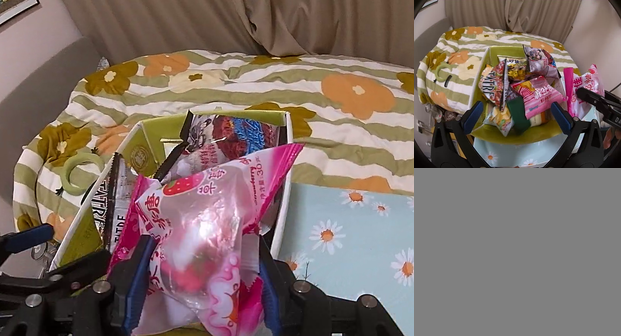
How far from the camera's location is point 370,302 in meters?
0.060

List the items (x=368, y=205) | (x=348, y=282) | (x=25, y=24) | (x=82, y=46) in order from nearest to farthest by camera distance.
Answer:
(x=348, y=282)
(x=368, y=205)
(x=25, y=24)
(x=82, y=46)

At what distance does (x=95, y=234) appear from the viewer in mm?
306

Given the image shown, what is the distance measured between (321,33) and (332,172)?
813mm

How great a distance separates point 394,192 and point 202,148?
1.749 ft

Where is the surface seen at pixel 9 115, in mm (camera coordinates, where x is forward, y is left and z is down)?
(811, 932, -267)

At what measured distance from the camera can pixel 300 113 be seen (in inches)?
27.30

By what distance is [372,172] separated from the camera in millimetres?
509

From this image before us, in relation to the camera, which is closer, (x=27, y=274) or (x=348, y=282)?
(x=348, y=282)

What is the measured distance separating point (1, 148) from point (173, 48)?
3.569 ft

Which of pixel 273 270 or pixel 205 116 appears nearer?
pixel 273 270

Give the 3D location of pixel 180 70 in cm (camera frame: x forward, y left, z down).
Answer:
(107.9, 12.4, -47.5)

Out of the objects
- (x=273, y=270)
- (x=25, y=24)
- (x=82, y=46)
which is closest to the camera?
(x=273, y=270)

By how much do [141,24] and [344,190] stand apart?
136.0cm

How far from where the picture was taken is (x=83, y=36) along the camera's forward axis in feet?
4.077

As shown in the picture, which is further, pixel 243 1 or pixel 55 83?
pixel 55 83

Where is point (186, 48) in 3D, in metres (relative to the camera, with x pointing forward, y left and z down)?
(1.264, 0.112, -0.703)

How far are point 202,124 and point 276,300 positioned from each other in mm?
194

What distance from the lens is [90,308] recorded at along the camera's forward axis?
5.9 cm

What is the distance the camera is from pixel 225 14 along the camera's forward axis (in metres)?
1.053

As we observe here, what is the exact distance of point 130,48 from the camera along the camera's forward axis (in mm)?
1301

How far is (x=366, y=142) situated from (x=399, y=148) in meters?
0.120

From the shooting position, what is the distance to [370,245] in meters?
0.256
